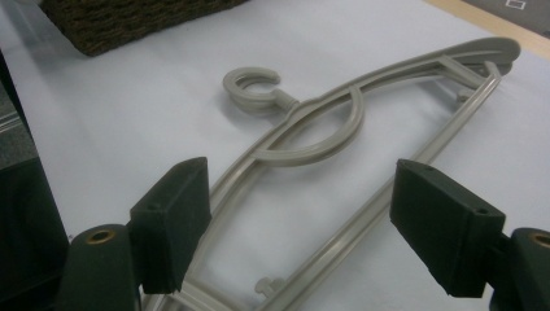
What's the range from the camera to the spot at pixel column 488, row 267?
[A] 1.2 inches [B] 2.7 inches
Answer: [B]
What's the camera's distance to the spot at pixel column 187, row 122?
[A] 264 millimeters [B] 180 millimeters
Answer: [A]
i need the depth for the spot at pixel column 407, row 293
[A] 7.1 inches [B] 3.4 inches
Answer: [A]
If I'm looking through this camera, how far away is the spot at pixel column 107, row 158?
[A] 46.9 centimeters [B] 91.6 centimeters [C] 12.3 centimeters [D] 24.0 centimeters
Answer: [D]
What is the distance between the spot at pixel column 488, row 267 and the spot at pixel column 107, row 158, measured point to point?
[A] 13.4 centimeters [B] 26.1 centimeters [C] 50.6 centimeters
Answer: [B]
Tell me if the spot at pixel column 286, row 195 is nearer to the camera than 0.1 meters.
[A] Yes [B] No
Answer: [B]
